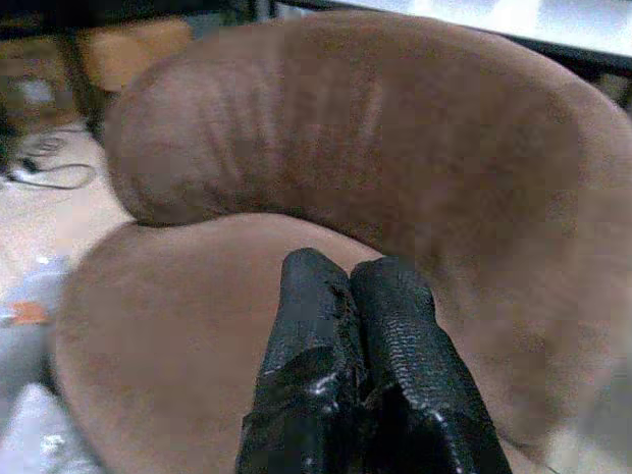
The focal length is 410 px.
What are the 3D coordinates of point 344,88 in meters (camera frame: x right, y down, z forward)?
(0.049, -0.262, 0.722)

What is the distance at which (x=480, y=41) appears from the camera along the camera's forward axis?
647 millimetres

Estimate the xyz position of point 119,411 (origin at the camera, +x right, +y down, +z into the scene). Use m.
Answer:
(-0.239, 0.212, 0.502)

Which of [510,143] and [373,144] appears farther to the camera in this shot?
[373,144]

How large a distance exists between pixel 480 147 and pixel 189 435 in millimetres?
536

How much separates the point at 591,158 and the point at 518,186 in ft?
0.271

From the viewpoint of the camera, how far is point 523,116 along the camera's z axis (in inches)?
21.93

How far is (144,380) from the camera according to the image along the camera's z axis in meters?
0.521

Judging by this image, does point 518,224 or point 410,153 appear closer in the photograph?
point 518,224

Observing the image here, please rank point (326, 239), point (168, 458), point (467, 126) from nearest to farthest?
point (168, 458) < point (467, 126) < point (326, 239)

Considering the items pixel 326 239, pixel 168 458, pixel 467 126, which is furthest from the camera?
pixel 326 239

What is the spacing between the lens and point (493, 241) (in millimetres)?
525

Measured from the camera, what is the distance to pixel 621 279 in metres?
0.401

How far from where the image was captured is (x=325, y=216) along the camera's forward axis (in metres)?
0.810

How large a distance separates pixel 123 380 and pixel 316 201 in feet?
1.471

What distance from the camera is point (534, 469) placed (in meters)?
0.498

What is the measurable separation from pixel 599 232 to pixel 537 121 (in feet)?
0.617

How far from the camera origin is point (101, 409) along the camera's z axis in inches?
20.09

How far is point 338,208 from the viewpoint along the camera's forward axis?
2.563 feet

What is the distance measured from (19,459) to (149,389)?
0.528ft

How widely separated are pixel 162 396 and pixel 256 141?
478mm

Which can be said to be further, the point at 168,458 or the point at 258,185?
the point at 258,185

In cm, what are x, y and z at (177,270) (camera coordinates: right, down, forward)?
(-22.4, 5.5, 67.0)
